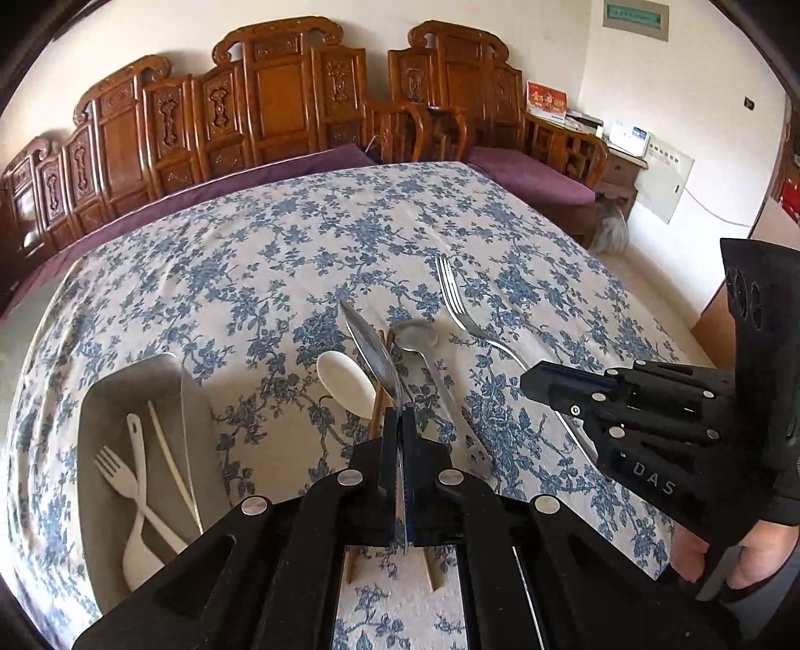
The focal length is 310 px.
I'm wondering whether the white spoon @ (x=348, y=384) is less wide than 0.01m. (yes/no)
Answer: No
how far the grey tray @ (x=159, y=380) from the white spoon @ (x=348, y=384)
(in metres) No need to be exact.
Answer: Approx. 0.17m
Who's farther from the camera here, the metal spoon @ (x=415, y=335) or the white spoon @ (x=348, y=384)?
Answer: The metal spoon
